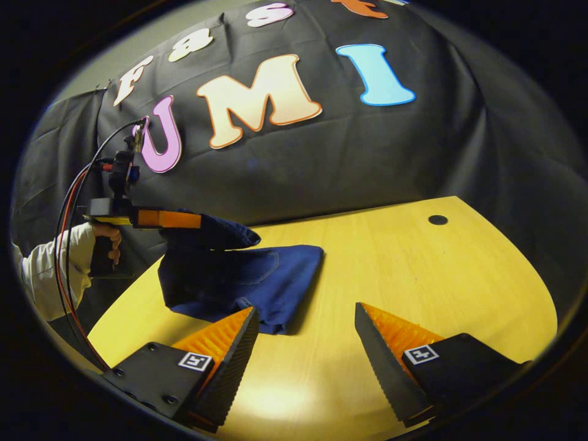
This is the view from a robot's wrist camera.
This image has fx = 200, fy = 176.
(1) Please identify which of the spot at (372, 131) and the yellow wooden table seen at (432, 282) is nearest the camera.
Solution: The yellow wooden table seen at (432, 282).
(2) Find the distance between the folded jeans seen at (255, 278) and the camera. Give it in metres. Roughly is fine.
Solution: 0.38 m.
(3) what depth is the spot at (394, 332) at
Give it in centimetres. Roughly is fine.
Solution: 9 cm.
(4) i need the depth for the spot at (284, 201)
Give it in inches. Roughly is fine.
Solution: 25 in.
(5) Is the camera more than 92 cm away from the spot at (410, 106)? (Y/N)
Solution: N.
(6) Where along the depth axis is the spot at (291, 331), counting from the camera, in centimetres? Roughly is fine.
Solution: 26 cm.
